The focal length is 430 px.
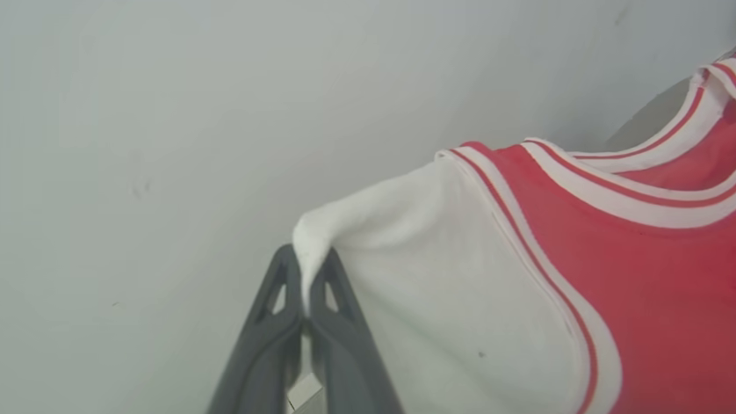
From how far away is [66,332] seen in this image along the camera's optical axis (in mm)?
427

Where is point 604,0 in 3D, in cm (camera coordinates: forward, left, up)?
(59.9, -30.7, 27.0)

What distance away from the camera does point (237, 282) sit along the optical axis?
0.51m

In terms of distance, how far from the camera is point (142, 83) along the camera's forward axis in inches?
14.12

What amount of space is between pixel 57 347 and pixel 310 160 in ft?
1.15

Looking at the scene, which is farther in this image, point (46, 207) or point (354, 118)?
point (354, 118)

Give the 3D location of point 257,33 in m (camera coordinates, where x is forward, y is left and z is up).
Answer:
(0.391, 0.102, 0.159)

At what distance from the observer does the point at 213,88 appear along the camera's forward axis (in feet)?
1.29

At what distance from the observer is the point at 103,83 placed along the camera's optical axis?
13.49 inches

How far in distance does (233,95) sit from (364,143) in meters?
0.17

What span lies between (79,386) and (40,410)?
0.05 meters

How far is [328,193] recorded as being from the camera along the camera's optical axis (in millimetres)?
518

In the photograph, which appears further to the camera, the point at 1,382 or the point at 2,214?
the point at 1,382

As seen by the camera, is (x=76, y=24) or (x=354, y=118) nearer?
(x=76, y=24)

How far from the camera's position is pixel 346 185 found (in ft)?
1.72

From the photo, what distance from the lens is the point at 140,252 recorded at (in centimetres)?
42.9

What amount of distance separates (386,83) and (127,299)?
0.37 m

